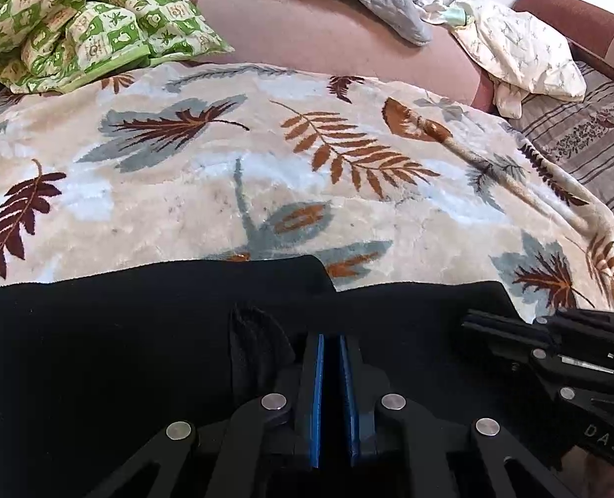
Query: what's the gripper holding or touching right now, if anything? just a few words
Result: black fabric
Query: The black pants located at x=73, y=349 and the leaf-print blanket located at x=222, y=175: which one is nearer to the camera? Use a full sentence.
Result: Looking at the black pants located at x=73, y=349 and the leaf-print blanket located at x=222, y=175, what sits nearer the lens is the black pants.
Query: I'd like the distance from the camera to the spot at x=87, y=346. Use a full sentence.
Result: The camera sees the spot at x=87, y=346 at a depth of 9.4 centimeters.
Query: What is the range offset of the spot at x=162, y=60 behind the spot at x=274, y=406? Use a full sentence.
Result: With the spot at x=274, y=406 set to zero depth, the spot at x=162, y=60 sits at 28.6 centimeters.
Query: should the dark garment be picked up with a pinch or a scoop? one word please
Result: pinch
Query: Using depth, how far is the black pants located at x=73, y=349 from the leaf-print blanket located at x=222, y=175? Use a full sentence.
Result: The distance separating the black pants located at x=73, y=349 and the leaf-print blanket located at x=222, y=175 is roughly 13.3 centimeters.
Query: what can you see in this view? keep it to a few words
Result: black clothing, leaf-print blanket, green and white cloth, cushions, gripper
